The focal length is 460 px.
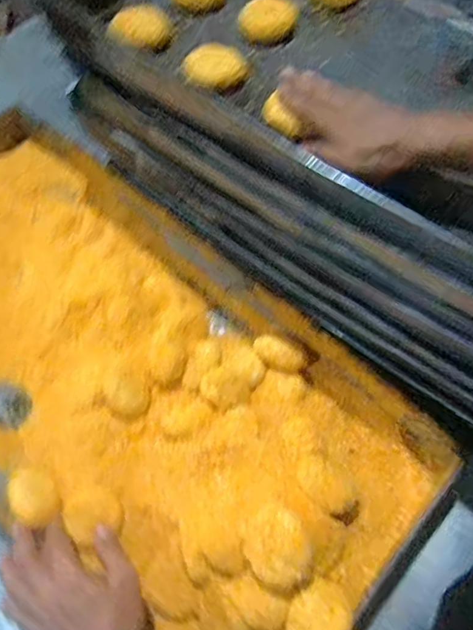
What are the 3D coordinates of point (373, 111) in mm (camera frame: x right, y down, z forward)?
(121, -181, 411)

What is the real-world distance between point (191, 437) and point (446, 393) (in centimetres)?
27.2

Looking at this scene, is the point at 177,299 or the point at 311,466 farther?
the point at 177,299

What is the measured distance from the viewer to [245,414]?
1.606ft

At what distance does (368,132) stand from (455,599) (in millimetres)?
459

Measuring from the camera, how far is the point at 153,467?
49.7 cm

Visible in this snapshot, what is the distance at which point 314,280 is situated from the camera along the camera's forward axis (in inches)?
19.94

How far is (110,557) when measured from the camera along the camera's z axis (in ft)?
1.372

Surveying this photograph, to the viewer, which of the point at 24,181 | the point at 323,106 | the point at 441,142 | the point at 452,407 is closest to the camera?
the point at 441,142

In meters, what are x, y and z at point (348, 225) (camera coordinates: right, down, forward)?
(0.097, -0.077, 0.402)

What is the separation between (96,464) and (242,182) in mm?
338

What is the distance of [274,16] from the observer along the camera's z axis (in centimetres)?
53.5

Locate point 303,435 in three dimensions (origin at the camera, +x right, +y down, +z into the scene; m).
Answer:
(0.069, 0.125, 0.480)

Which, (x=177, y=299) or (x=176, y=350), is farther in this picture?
(x=177, y=299)

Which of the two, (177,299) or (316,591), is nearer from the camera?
(316,591)

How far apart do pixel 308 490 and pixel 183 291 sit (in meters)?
0.310

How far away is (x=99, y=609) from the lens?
379 mm

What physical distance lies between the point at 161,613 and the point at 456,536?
31.4 centimetres

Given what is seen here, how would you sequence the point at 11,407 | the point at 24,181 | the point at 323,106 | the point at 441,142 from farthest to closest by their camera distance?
the point at 24,181 → the point at 11,407 → the point at 323,106 → the point at 441,142

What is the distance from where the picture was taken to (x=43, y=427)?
536 mm

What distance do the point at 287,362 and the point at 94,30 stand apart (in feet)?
1.353

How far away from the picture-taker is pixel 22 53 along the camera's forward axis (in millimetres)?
848

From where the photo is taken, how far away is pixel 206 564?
1.406 feet
